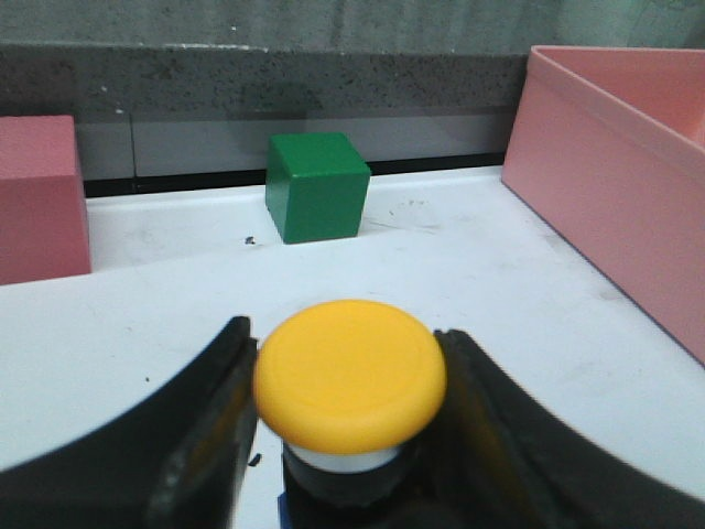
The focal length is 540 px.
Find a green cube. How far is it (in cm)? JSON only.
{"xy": [316, 171], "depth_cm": 30.2}
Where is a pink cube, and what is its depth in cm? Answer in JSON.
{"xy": [42, 203], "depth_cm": 24.5}
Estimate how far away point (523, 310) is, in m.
0.31
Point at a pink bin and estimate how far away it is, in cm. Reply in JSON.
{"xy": [606, 154], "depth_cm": 32.3}
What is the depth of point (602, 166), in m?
0.33
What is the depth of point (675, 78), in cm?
44.5
